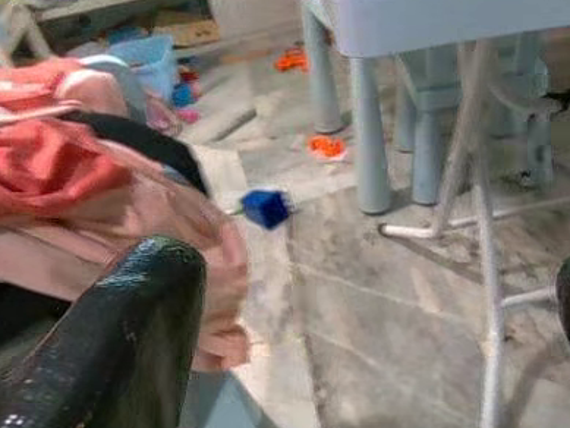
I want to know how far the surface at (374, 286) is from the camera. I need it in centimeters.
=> 124.3cm
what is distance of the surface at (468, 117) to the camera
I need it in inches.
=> 34.0in
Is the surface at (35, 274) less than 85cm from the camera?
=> yes
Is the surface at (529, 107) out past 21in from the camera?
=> yes
